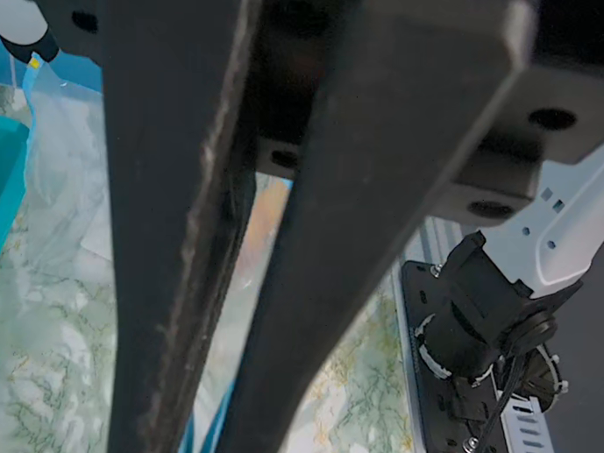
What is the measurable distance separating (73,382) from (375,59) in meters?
0.457

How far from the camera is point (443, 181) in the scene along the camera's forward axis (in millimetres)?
78

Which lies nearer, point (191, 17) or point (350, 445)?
point (191, 17)

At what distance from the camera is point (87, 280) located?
53.1 cm

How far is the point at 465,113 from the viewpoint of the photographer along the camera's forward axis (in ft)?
0.254

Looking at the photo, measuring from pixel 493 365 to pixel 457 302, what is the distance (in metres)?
0.098

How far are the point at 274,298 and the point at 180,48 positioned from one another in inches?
1.29

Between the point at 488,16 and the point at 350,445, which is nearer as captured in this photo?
the point at 488,16

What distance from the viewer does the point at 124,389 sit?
79 millimetres

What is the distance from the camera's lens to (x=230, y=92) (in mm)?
78

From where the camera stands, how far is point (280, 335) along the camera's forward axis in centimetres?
7.9

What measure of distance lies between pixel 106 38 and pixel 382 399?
0.519m

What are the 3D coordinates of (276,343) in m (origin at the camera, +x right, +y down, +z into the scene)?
(-0.004, 0.015, 0.079)

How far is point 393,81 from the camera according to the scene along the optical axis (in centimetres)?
7.7

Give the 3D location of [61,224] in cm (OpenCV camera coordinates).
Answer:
(-24.5, -0.3, 56.3)

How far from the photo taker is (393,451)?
1.726 ft

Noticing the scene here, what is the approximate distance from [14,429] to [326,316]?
434 mm

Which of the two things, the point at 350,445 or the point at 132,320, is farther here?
the point at 350,445

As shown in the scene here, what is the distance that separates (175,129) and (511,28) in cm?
4.0

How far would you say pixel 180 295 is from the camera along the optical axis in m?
0.078

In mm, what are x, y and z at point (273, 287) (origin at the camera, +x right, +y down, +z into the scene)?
(-4, 8, 79)
